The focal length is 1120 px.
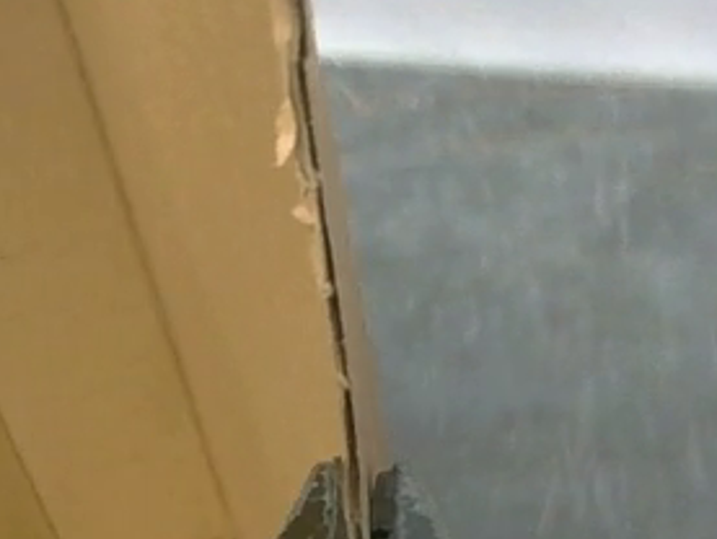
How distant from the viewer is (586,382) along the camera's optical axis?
1.430 ft

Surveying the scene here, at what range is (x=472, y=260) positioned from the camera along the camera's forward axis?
49.6cm

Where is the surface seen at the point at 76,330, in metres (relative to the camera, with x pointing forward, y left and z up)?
(0.294, 0.074, -0.016)

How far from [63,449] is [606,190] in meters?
0.30

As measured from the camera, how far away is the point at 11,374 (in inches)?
11.78

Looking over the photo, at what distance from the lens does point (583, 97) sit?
0.57 metres

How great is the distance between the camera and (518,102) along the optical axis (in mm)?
574

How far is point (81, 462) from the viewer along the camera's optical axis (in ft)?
1.03

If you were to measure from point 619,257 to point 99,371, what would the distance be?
0.26 metres

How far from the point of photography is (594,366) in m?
0.44

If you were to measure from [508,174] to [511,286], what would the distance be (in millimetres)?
74

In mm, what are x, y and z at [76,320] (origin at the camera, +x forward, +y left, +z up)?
(293, 73, -14)

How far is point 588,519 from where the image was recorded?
390mm

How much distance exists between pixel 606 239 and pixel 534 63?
142mm

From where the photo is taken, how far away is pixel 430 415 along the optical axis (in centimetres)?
43.6

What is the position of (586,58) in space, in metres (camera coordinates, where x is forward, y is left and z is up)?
(0.590, -0.119, 0.109)
